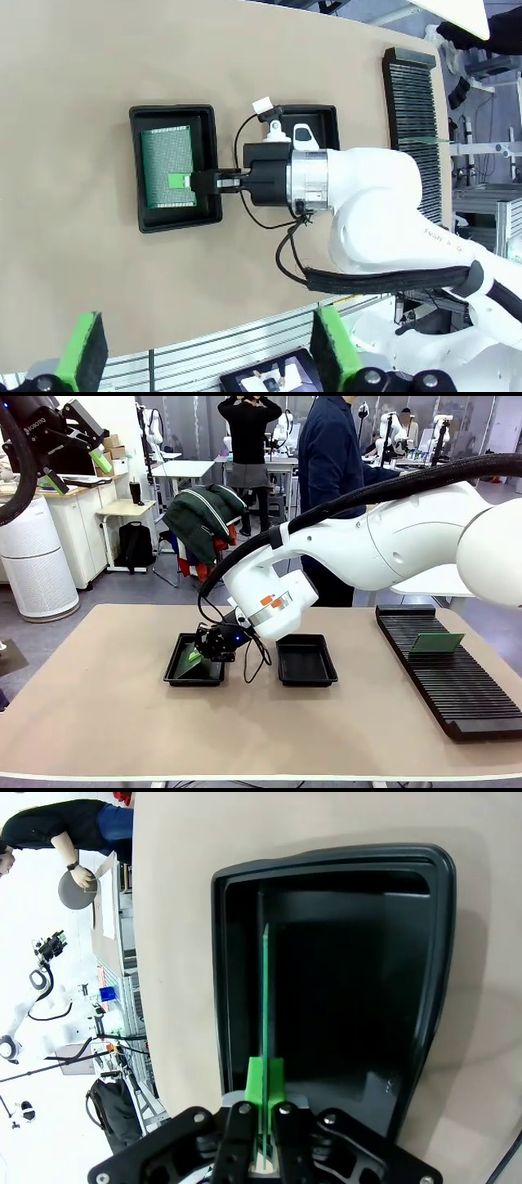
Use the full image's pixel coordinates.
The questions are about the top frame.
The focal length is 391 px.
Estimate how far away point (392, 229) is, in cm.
38.4
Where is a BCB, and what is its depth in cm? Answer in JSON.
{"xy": [166, 164], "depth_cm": 61.8}
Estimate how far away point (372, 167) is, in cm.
47.4
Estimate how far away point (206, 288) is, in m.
0.660
